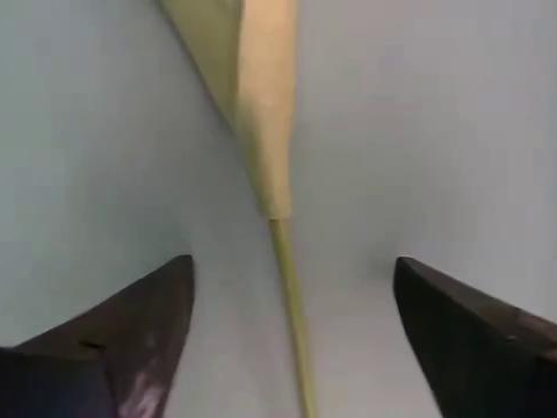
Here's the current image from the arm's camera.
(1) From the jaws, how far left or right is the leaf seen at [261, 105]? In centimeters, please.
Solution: The sideways correction needed to align the end effector with the leaf seen at [261, 105] is 1.1 cm to the left.
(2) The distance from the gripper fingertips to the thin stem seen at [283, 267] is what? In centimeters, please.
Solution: The thin stem seen at [283, 267] lies roughly 0.5 cm from the fingertips.
